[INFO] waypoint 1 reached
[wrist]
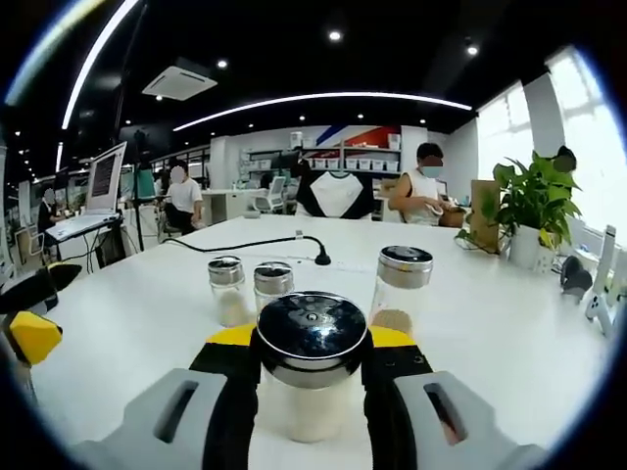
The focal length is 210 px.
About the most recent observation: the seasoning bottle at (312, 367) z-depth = 3 in
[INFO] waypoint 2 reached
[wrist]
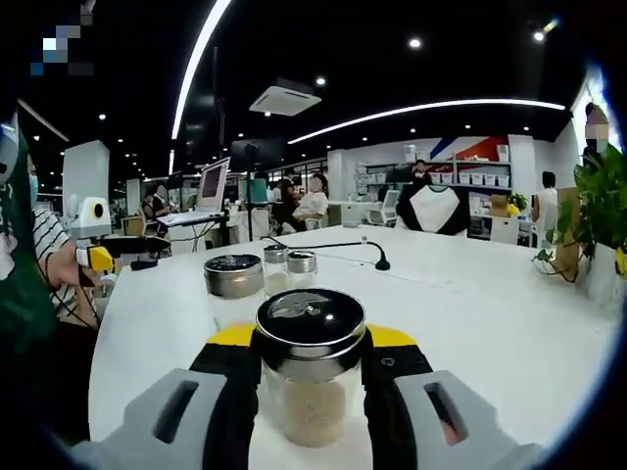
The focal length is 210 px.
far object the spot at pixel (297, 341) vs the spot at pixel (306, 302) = the spot at pixel (306, 302)
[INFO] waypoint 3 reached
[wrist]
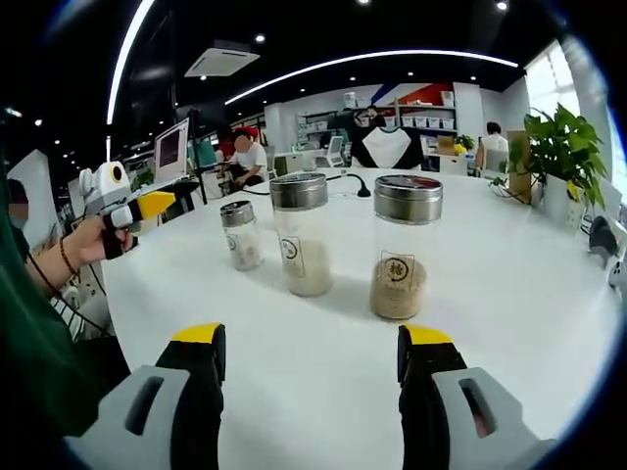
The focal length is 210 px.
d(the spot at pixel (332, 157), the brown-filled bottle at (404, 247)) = 132 in
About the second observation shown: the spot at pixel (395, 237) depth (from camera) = 32 in
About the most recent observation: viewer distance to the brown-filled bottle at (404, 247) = 5 in
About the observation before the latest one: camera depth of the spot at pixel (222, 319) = 6 in
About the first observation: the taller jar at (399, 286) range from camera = 7 in
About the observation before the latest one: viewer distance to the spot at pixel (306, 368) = 3 in
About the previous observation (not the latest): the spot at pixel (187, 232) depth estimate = 65 in
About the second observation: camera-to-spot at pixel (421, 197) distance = 44 in
